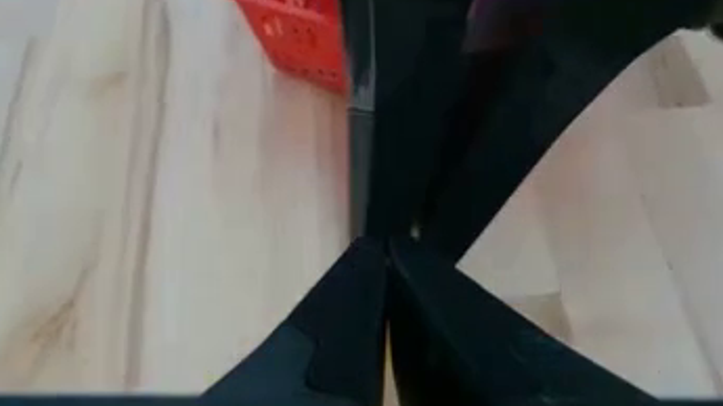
Prompt: The spot at pixel (669, 296) or the spot at pixel (151, 74), which one's closer?
Response: The spot at pixel (669, 296), it seems.

Prompt: distance the spot at pixel (300, 229) and the spot at pixel (319, 174)
Response: I'd say 2.6 centimeters.

Prompt: How much distance separates the camera from the spot at pixel (319, 174)?
Response: It's roughly 28.6 centimeters from the lens.

Prompt: camera to the spot at pixel (114, 222) distance pls
Response: 27.6 centimeters, roughly.

Prompt: the depth at the spot at pixel (74, 262)?
Response: Approximately 26.8 centimeters.

Prompt: Along the viewing direction, how far away is the spot at pixel (300, 229)?
Response: I'd estimate 27.4 centimeters.

Prompt: Guess how far the spot at pixel (533, 214) is from the lens.
Response: 27.6 centimeters, roughly.

